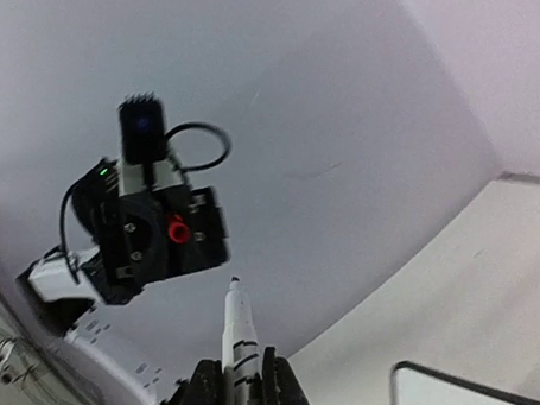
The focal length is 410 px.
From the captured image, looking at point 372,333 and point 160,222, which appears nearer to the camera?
point 160,222

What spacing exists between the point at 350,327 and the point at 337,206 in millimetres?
240

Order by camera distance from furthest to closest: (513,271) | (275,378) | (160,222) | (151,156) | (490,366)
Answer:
1. (513,271)
2. (490,366)
3. (151,156)
4. (160,222)
5. (275,378)

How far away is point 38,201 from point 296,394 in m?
0.79

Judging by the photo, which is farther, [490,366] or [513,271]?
[513,271]

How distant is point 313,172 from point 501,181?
427mm

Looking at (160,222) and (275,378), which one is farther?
(160,222)

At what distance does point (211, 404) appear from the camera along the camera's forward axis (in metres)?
0.08

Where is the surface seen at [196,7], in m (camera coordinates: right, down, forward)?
(-0.138, -0.371, 0.710)

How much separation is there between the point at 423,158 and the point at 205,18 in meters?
0.52

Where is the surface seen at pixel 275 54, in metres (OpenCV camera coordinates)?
(0.014, -0.283, 0.746)

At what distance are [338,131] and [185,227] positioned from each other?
0.57m

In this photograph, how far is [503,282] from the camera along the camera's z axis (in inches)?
22.26

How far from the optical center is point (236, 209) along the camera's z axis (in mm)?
776

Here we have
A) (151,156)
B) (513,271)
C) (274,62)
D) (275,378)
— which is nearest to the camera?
(275,378)

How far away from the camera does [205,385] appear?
8.1 cm

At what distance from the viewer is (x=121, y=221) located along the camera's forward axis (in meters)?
0.30

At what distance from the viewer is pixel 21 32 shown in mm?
662

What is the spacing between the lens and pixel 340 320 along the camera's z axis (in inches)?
33.15

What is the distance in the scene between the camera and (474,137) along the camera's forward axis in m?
0.83

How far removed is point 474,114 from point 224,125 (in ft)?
1.81

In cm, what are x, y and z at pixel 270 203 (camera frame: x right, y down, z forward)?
(0.0, 0.2, 78.4)

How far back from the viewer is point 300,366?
754 millimetres
